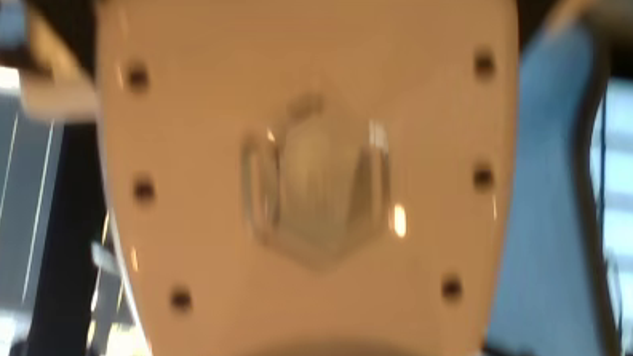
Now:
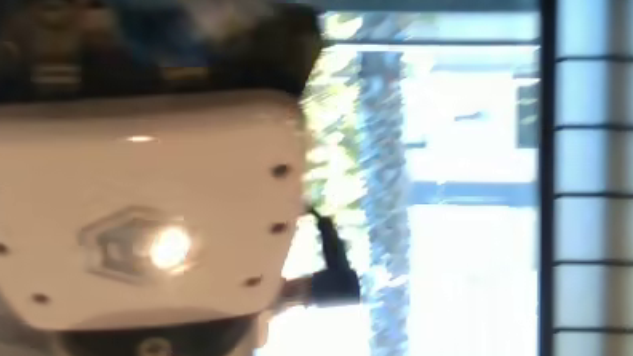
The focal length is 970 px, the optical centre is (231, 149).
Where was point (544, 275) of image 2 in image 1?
out of view
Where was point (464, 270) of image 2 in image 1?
out of view
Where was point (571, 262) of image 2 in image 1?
out of view
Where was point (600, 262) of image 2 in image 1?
out of view
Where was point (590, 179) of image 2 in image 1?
out of view
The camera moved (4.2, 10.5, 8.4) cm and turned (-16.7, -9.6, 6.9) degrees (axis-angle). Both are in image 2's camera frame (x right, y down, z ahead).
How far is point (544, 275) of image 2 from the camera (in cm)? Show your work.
Same point in image 1: out of view, so can't triangulate
Estimated depth ~ 223.7 cm
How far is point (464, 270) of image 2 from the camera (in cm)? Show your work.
Same point in image 1: out of view, so can't triangulate
Estimated depth ~ 257.1 cm
